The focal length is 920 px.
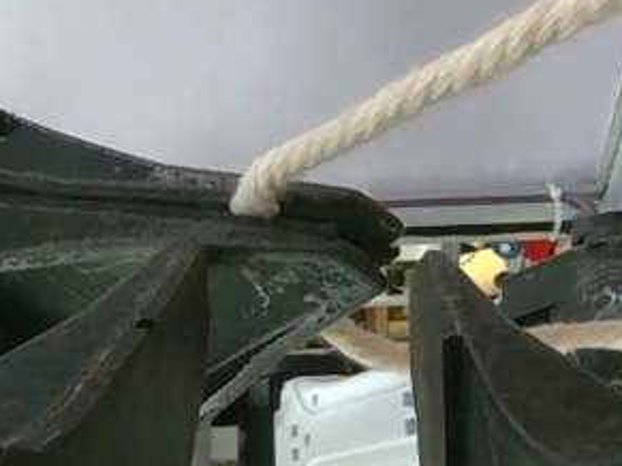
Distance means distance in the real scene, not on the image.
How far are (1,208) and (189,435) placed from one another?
59 mm

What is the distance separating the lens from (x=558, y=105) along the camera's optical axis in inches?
24.48

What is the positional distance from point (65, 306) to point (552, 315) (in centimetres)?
16.2

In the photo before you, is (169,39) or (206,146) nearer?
(169,39)

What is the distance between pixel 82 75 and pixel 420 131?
23.0cm

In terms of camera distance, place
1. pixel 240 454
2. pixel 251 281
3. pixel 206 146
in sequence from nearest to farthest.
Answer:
pixel 251 281
pixel 240 454
pixel 206 146

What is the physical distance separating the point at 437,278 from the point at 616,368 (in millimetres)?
152

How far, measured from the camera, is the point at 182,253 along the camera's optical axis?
0.139m

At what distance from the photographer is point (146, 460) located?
103 millimetres

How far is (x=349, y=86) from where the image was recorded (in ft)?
1.983

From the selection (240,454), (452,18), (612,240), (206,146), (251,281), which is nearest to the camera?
(251,281)

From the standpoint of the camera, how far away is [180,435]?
122mm

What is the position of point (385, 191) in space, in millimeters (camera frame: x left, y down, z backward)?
(-56, -32, -680)

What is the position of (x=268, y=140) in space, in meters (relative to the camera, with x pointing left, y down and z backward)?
(0.029, -0.065, -0.636)

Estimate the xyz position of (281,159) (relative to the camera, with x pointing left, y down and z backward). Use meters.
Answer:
(0.005, -0.012, -0.147)

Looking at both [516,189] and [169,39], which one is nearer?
[169,39]

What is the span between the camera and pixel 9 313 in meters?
0.178

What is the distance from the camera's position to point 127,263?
6.13 inches

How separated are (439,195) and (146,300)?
1.906 feet

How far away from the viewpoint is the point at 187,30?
1.854ft

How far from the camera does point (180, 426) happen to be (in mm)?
122

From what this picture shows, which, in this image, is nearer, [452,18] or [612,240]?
[612,240]

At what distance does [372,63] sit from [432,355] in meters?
0.505
